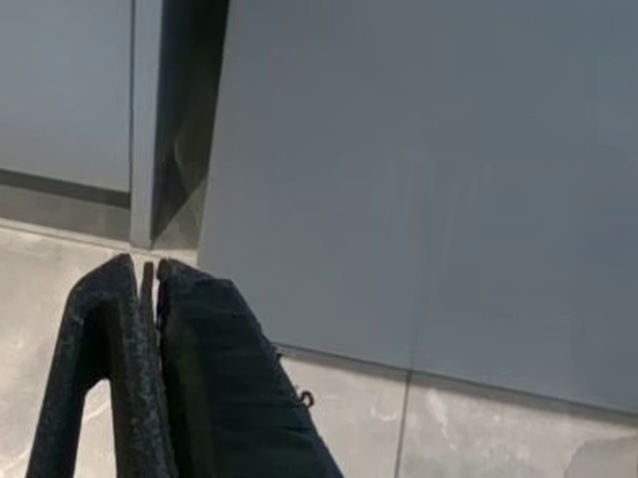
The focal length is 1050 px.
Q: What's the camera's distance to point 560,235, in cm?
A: Depth: 70.5 cm.
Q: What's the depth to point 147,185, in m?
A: The camera is 0.847 m from point 147,185.
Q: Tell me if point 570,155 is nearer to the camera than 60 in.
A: yes
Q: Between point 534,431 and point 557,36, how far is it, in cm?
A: About 46.7 cm, straight-line.
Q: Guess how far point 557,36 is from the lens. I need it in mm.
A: Somewhere near 550 mm.
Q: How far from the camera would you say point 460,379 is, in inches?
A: Close to 36.9 in.
